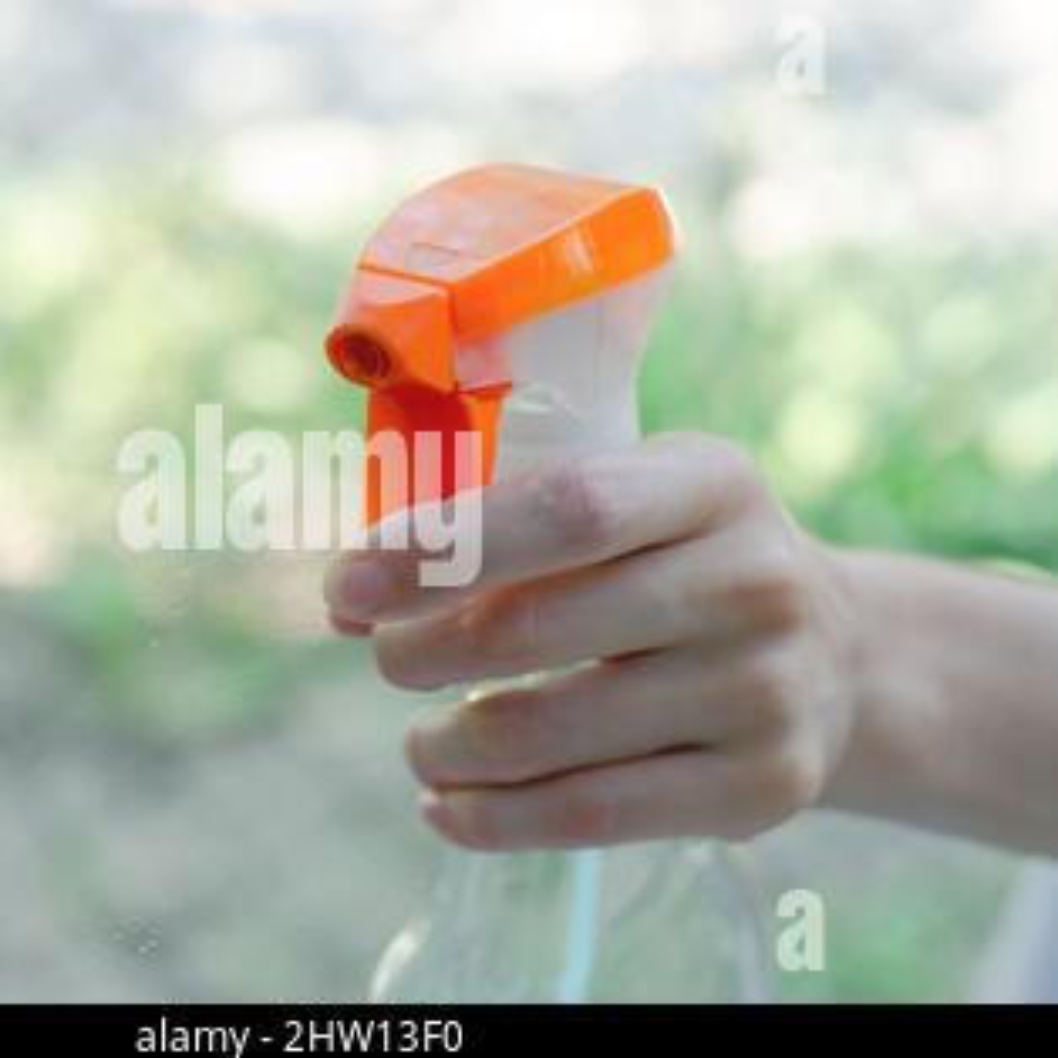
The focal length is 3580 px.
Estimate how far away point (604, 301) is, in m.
0.726
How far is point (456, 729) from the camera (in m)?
0.824
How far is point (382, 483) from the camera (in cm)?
74.3
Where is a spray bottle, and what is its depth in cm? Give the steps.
Pixel: (530, 389)
Opposite edges: (490, 166), (584, 995)
Apparent size = sqrt((584 - 490)**2 + (995 - 166)**2) = 834 px
Actual size ~ 17.0 cm
Distance from the camera = focal length * actual size / apparent size = 3580 * 17.0 / 834 = 73.0 cm
